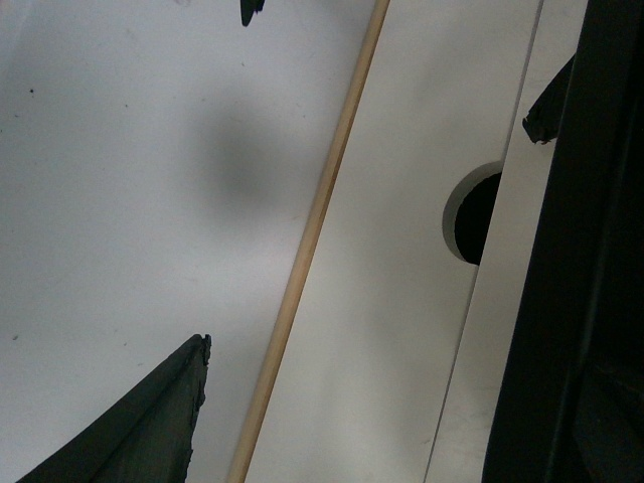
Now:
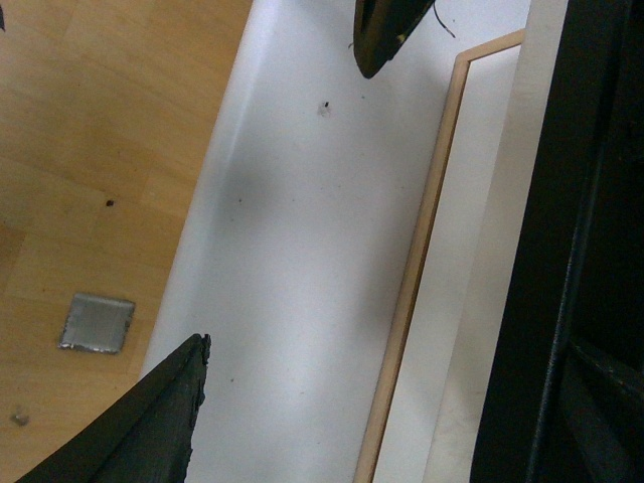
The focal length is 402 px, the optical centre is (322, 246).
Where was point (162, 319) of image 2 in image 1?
out of view
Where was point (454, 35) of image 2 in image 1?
out of view
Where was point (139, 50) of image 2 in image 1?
hidden
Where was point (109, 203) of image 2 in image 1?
hidden
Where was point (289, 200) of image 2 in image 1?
[119, 103]
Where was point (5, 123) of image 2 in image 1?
out of view
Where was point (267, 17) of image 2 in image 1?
out of view
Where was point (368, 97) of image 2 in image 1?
out of view
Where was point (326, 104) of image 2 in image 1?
out of view
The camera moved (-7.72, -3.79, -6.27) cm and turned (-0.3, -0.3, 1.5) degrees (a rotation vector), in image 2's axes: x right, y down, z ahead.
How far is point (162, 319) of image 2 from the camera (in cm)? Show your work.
Same point in image 1: out of view, so can't triangulate
Depth by eye: about 21.2 cm
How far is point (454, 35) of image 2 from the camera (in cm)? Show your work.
Same point in image 1: out of view, so can't triangulate
Depth by eye: about 33.9 cm
